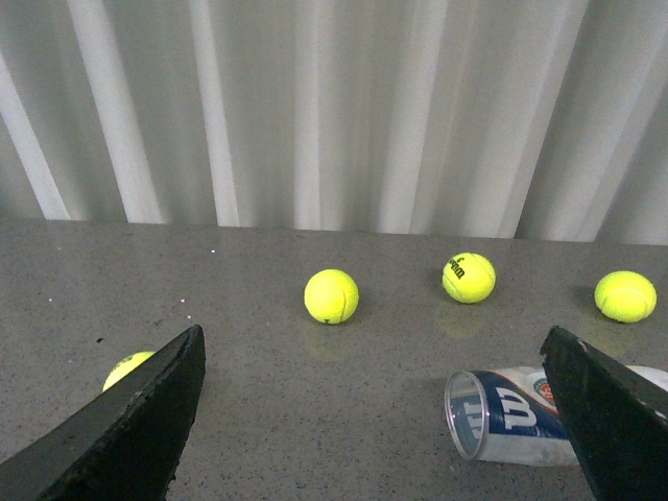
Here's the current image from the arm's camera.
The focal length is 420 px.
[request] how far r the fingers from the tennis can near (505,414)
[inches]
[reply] Approximately 10.0 in.
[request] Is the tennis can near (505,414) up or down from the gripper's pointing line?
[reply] Down.
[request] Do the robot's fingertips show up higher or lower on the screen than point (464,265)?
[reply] Lower.
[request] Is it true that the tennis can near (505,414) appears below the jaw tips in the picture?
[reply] Yes.
